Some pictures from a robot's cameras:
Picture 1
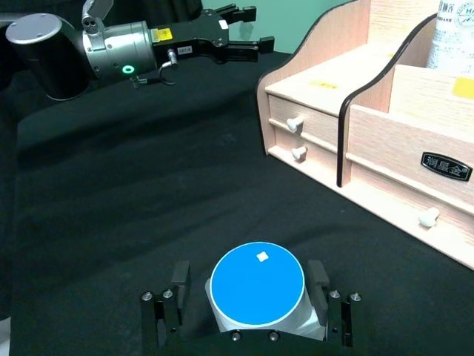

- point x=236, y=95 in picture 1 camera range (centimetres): 53.2
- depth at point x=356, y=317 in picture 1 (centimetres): 12.4
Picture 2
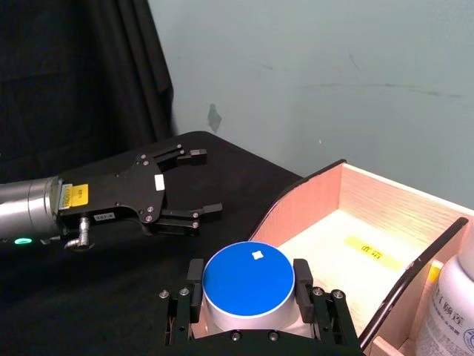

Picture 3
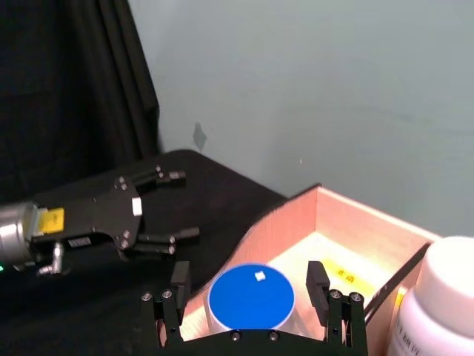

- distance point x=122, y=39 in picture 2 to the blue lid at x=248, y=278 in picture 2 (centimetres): 82.2
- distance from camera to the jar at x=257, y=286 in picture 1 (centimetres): 14.7
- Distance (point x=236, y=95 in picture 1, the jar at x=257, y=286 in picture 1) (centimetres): 43.6
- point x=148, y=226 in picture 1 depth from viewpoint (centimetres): 29.8
